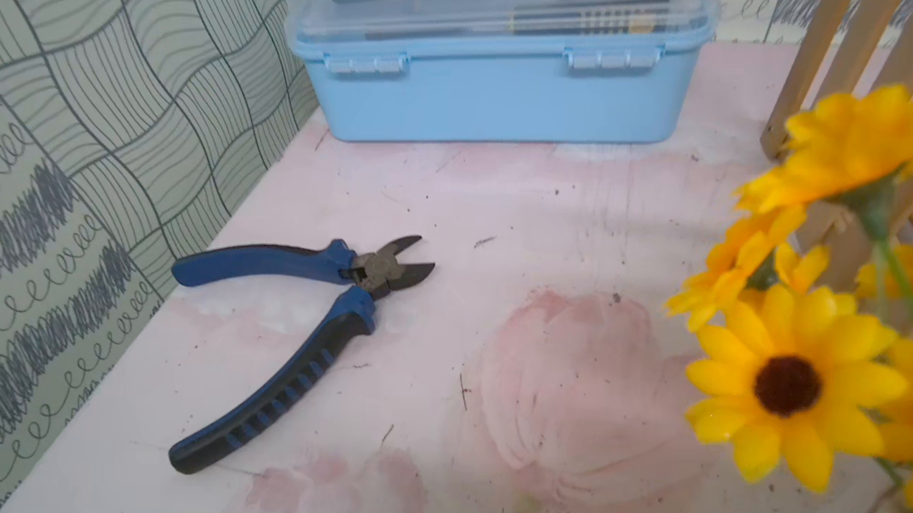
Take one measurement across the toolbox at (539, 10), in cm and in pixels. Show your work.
True size ≈ 26.2 cm
Edge pixels: (288, 10), (717, 10)
Apparent size = 717 - 288 = 429 px
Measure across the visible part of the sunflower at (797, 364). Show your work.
True size ≈ 3.0 cm
Edge pixels: (784, 457), (808, 294)
Apparent size = √((808 - 784)² + (457 - 294)²) = 165 px
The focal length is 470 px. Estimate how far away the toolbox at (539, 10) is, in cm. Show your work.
Distance = focal length × true size / apparent size = 470 × 26.2 / 429 = 28.7 cm
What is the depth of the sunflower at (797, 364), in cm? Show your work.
Distance = focal length × true size / apparent size = 470 × 3.0 / 165 = 8.5 cm
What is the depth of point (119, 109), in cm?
28.5
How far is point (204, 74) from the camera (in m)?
0.341
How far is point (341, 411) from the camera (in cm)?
22.3
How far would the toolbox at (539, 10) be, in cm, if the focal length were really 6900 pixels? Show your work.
Distance = focal length × true size / apparent size = 6900 × 26.2 / 429 = 421.4 cm
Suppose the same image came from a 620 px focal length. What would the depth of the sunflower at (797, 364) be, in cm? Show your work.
Distance = focal length × true size / apparent size = 620 × 3.0 / 165 = 11.3 cm
